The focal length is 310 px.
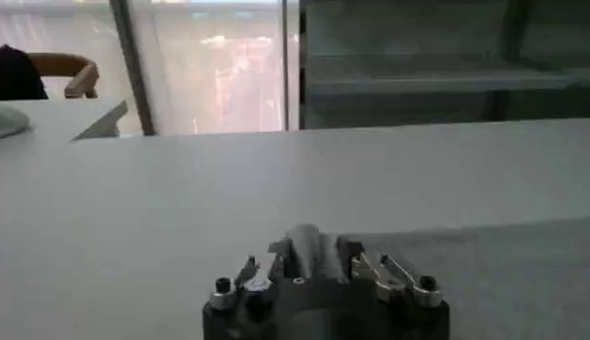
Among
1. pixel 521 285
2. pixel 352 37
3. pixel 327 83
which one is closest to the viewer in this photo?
pixel 521 285

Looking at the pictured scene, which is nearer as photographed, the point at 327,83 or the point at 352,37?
the point at 327,83

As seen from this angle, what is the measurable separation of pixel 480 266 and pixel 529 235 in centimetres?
6.4

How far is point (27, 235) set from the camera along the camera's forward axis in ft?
0.804

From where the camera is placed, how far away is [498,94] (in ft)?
4.396

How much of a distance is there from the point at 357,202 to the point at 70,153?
0.347 m

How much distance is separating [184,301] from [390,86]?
0.910 m

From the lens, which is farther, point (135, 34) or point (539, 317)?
point (135, 34)

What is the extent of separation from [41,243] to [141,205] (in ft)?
0.244

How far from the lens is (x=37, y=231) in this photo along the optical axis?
24.9cm

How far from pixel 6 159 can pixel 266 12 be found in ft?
4.014

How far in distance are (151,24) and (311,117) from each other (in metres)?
0.824

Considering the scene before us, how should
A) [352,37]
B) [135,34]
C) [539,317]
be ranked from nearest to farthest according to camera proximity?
[539,317] → [352,37] → [135,34]

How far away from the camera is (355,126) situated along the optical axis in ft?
4.494

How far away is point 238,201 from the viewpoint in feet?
0.932

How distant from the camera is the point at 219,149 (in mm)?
383

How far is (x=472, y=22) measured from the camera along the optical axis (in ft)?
4.134

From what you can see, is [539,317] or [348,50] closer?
[539,317]

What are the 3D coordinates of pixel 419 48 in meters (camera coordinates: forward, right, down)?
(1.295, 0.523, -0.509)

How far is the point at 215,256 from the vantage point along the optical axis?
0.728 feet

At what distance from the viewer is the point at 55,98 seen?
1426 mm

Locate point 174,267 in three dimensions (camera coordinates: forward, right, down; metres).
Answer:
(0.214, -0.084, 0.068)

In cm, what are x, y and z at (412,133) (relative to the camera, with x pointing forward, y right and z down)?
(42.5, 16.2, -5.0)
